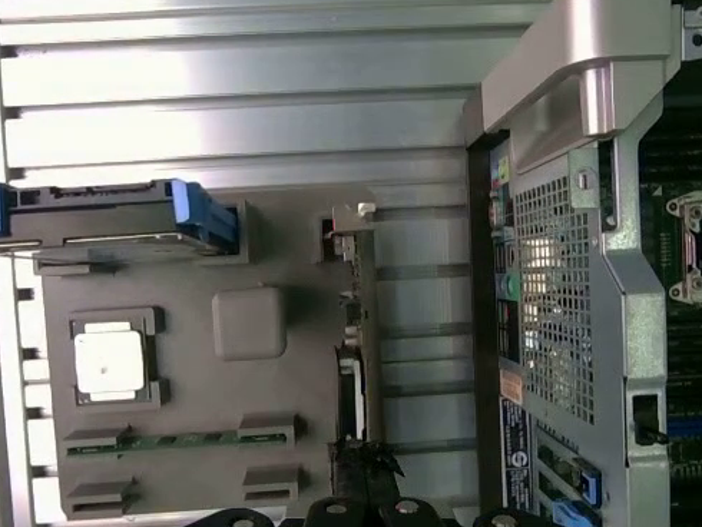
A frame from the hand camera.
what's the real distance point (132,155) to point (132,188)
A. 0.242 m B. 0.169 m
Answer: B. 0.169 m
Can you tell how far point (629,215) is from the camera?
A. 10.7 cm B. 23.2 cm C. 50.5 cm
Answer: B. 23.2 cm
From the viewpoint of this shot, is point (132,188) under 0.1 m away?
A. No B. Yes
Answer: A. No
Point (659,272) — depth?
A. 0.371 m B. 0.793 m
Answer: A. 0.371 m
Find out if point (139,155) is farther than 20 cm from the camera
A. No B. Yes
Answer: B. Yes
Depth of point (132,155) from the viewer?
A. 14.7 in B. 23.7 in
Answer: A. 14.7 in
